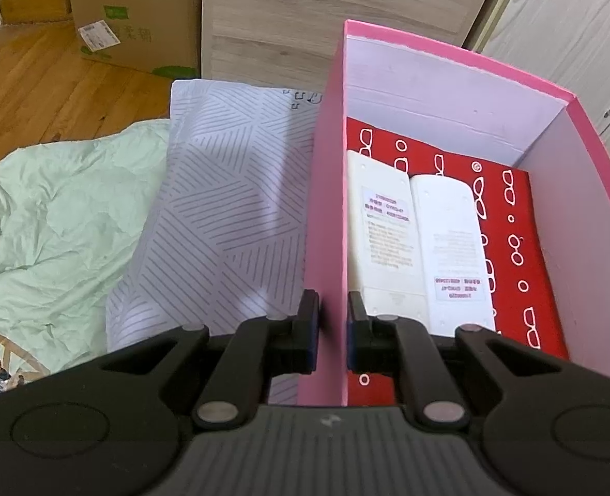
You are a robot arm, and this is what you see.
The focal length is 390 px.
what's the real distance the surface at <282, 264> to the red patterned case at <515, 243>
[a] 15.2 in
[b] 3.7 in
[c] 1.8 in
[d] 7.5 in
[d]
I need to know: is the red patterned case at <515, 243> over 20 in from the camera?
[a] No
[b] Yes
[a]
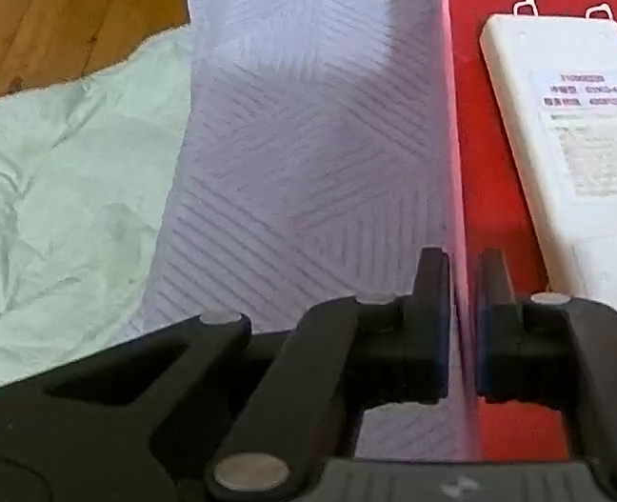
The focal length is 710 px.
what's the real distance the white remote at <599, 170> to the white patterned sheet at <293, 123>
[a] 5.3 in
[b] 3.1 in
[a]
I need to know: is the white remote at <599, 170> over 4 in from the camera?
[a] Yes
[b] No
[a]
